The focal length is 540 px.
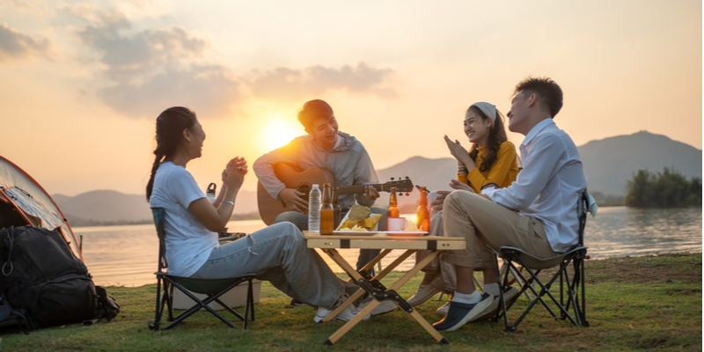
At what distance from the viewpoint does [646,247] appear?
10.4 metres

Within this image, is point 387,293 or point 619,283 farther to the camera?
point 619,283

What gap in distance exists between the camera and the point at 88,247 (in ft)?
51.7

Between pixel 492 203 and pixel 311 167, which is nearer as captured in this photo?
pixel 492 203

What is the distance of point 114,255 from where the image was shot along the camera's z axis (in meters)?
12.7

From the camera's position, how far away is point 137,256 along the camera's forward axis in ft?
39.8

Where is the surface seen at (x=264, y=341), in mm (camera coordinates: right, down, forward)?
(-456, 859, 2809)

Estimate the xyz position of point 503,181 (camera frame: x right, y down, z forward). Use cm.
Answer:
(98, 4, 348)

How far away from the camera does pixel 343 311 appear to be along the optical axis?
3227 millimetres

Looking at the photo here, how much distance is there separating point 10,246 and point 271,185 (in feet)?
6.80

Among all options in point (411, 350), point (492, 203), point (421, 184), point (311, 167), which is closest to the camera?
point (411, 350)

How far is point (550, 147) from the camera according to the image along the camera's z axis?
2.96 meters

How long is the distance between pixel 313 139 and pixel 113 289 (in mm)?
2839

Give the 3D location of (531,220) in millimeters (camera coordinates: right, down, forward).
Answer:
(1005, 248, 3014)

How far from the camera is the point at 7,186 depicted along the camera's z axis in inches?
167

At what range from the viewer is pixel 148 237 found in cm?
2038

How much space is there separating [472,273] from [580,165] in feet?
2.83

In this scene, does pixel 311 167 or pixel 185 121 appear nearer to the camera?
pixel 185 121

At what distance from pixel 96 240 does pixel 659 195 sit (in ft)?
118

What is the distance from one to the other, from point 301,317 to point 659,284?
3.22m

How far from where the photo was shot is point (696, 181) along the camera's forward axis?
3625 cm

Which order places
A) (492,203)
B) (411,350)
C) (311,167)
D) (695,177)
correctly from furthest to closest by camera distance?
(695,177) → (311,167) → (492,203) → (411,350)

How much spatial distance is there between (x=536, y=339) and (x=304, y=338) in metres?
1.20
